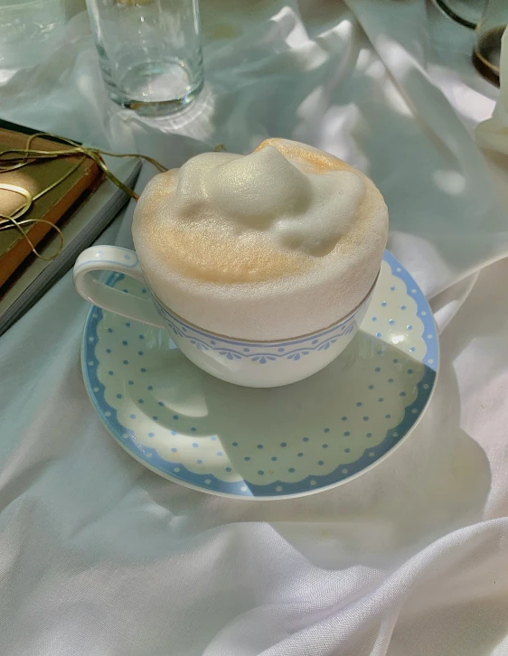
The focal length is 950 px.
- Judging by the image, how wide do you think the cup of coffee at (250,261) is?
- My estimate is 8.7 centimeters.
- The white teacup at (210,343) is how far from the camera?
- Maybe 36.3 centimeters.
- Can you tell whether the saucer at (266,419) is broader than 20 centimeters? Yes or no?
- no
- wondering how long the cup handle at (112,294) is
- That's around 4.5 centimeters.
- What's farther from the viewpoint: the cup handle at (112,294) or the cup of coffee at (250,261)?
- The cup handle, I'd say.
